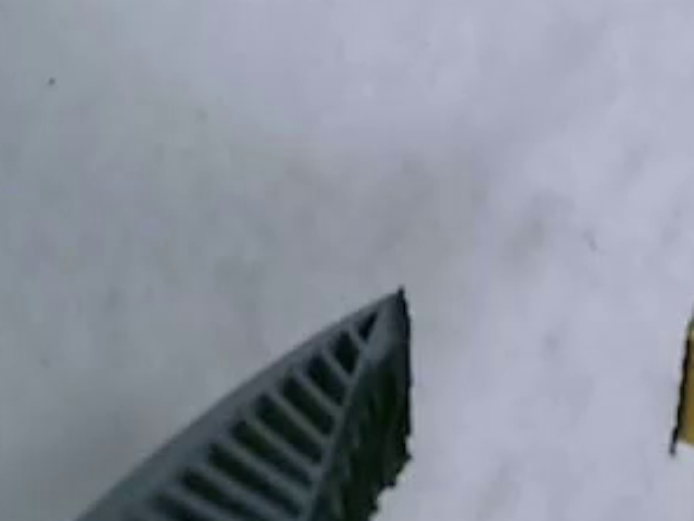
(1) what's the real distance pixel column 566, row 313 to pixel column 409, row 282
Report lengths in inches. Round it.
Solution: 1
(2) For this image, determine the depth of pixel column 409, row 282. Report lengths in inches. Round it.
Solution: 6
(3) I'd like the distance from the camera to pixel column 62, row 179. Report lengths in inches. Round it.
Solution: 6
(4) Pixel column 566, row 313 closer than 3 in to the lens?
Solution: Nope.
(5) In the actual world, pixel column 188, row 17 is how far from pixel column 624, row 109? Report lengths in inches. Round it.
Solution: 3
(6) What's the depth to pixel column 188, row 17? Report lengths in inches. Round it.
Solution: 6
